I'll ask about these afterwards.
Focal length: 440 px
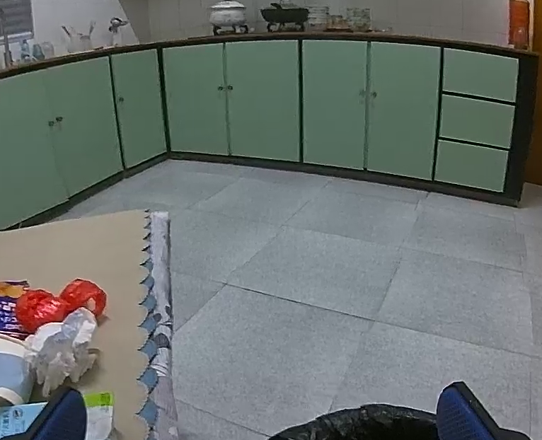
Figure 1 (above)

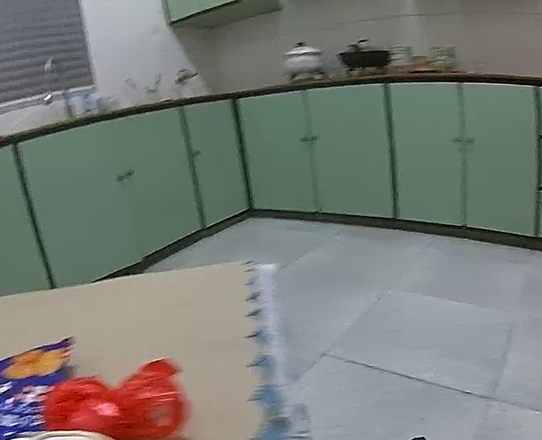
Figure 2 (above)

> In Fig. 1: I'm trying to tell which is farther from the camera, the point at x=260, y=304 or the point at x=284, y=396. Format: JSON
{"value": "point at x=260, y=304"}
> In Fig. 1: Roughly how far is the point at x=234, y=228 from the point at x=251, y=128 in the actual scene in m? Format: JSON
{"value_m": 0.91}
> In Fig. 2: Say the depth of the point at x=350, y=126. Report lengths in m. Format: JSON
{"value_m": 2.28}
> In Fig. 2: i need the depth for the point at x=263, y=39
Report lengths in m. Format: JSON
{"value_m": 3.03}
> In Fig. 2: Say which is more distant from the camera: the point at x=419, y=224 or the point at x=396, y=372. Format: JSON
{"value": "point at x=419, y=224"}
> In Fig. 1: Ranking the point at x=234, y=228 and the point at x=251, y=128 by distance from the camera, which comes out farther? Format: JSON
{"value": "point at x=251, y=128"}
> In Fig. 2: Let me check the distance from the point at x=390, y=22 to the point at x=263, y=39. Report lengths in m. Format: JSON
{"value_m": 0.95}
